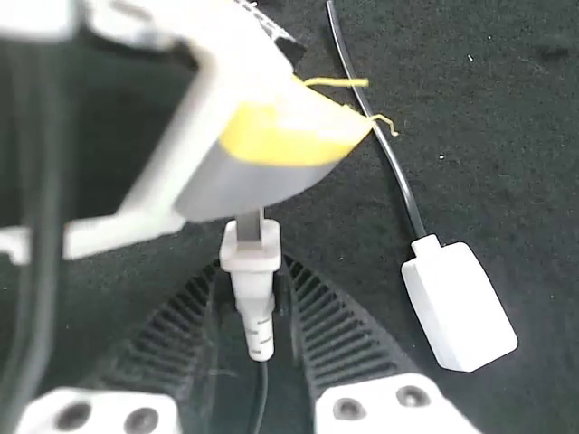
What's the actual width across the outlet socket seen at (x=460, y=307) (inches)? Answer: ~1.3 in.
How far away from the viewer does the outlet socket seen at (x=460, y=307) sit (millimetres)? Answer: ~168 mm.
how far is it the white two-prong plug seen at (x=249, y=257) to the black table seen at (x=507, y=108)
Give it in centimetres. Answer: ~18.5 cm.
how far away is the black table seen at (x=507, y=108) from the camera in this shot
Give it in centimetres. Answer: ~22.2 cm.
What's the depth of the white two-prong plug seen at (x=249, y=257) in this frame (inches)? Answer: ~4.3 in.
